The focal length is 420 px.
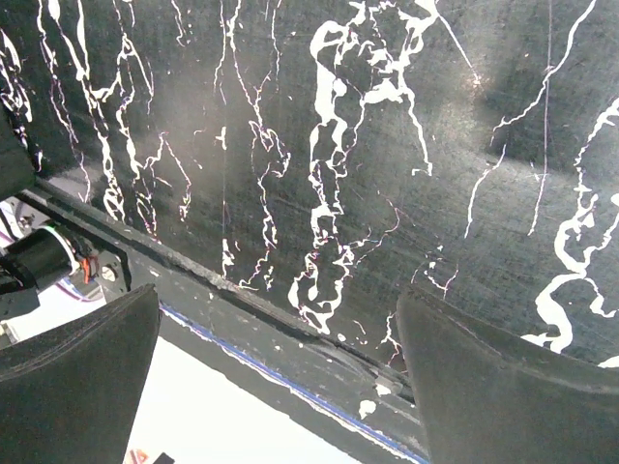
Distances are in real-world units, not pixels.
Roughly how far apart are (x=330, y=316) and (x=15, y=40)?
339 millimetres

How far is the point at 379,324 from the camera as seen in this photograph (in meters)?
0.293

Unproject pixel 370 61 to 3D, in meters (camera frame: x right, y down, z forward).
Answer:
(0.029, -0.081, 0.203)

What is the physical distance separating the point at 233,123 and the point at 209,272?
0.156 m

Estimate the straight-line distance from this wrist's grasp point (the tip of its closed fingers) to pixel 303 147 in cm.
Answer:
12.2

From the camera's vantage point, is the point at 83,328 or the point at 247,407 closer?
the point at 83,328

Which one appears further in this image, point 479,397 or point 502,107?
point 502,107

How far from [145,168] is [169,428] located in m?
0.486

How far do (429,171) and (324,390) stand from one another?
0.776 ft

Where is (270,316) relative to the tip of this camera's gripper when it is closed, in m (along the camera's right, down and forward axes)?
(-0.022, 0.052, 0.209)

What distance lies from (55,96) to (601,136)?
0.380 m

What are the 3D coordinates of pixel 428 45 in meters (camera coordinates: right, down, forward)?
(0.052, -0.082, 0.188)

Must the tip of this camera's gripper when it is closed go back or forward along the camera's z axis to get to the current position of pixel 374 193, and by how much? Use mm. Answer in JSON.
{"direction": "forward", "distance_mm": 92}

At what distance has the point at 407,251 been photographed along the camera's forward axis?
9.84 inches

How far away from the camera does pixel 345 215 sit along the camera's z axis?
0.258m

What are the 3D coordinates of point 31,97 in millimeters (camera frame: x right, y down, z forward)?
(-250, -122, 360)

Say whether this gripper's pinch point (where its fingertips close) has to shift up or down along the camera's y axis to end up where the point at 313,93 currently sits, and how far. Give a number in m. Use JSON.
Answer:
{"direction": "up", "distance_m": 0.095}

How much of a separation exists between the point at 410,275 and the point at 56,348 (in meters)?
0.209

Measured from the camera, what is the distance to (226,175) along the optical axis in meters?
0.290

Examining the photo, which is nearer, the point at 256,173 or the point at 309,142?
the point at 309,142

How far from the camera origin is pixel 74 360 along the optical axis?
85 mm

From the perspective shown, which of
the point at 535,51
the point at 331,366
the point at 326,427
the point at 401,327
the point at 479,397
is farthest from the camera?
the point at 326,427

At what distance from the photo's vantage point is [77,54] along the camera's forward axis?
0.989 feet

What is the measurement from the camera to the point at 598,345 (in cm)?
22.3

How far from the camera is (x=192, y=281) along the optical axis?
15.41 inches

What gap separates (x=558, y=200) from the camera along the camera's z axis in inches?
7.69

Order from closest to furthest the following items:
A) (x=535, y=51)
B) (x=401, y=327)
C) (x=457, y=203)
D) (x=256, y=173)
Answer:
(x=401, y=327), (x=535, y=51), (x=457, y=203), (x=256, y=173)
